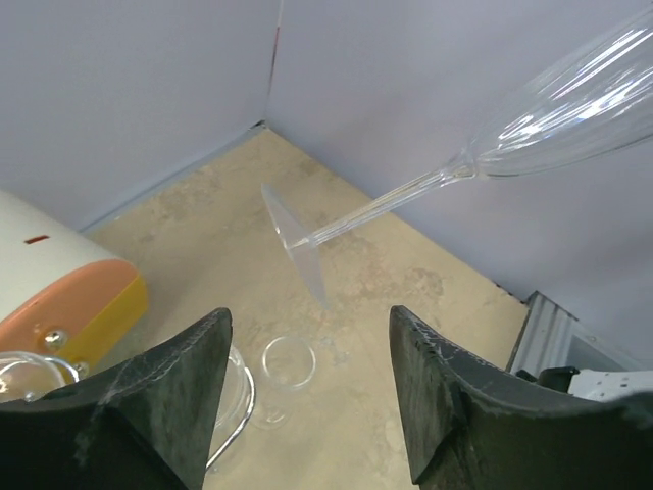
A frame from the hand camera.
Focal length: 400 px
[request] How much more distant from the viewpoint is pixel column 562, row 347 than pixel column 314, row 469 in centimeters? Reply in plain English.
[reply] By about 22.6 centimeters.
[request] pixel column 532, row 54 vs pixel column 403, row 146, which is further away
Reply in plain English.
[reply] Pixel column 403, row 146, by depth.
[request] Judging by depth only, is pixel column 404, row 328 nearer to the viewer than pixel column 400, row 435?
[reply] yes
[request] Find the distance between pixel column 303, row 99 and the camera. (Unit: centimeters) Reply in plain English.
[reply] Roughly 88.4 centimeters from the viewpoint.
